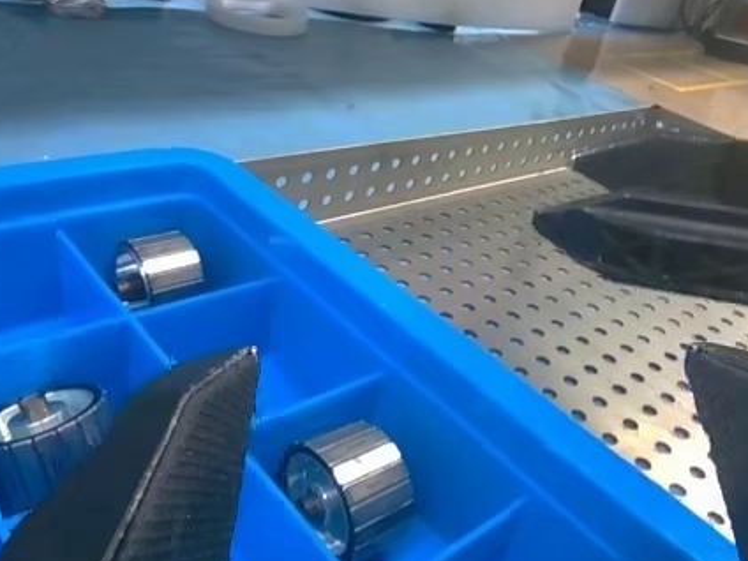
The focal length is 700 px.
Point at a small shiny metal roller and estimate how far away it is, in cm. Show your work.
Pixel: (156, 267)
Edge pixels: (114, 278), (200, 257)
Apparent size = √((200 - 114)² + (278 - 257)²) = 89 px
True size ≈ 2.9 cm
Distance = focal length · true size / apparent size = 700 · 2.9 / 89 = 22.8 cm
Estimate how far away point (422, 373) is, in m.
0.194
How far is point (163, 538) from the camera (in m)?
0.070
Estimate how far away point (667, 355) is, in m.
0.317
